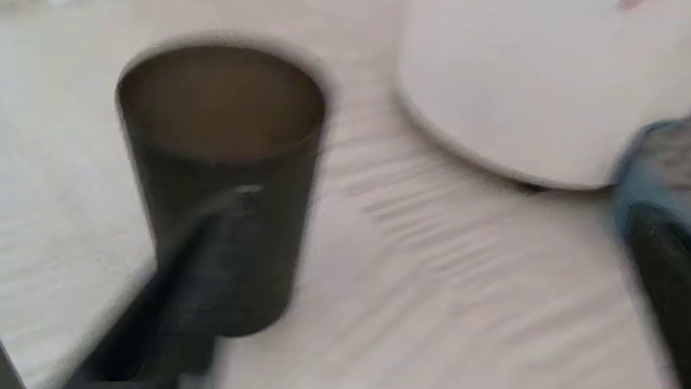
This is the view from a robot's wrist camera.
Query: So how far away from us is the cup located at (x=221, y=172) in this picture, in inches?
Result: 8 in
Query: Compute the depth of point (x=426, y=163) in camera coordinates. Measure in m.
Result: 0.40 m
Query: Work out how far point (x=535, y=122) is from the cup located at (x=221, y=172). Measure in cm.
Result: 22 cm
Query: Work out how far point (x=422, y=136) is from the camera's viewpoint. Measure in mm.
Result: 422 mm
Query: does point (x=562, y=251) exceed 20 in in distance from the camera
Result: no
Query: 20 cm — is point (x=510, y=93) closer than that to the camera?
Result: no
